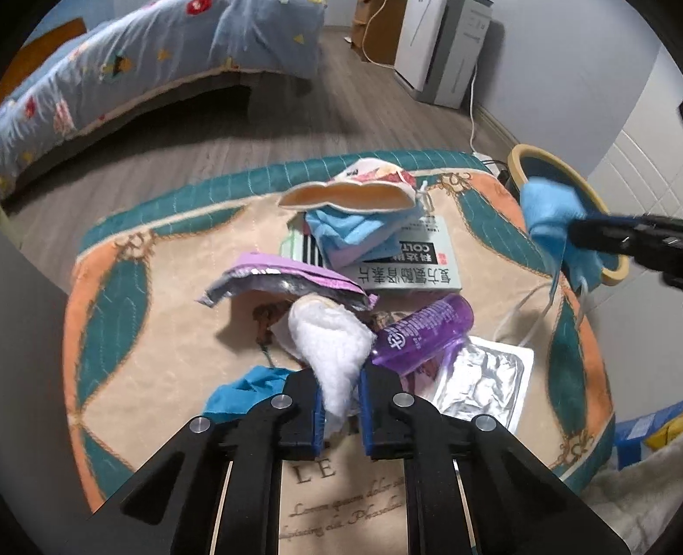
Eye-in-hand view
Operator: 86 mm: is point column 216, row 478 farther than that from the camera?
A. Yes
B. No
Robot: B.
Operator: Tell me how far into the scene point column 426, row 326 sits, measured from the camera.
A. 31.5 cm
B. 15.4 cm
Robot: B.
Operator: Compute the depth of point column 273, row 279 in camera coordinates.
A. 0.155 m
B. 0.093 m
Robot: A.
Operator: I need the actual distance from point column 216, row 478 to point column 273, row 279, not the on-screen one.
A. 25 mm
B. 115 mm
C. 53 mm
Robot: B.
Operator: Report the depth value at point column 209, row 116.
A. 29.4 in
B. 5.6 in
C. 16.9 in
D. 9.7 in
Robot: A.
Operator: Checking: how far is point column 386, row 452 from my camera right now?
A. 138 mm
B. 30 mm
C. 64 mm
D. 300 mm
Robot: C.
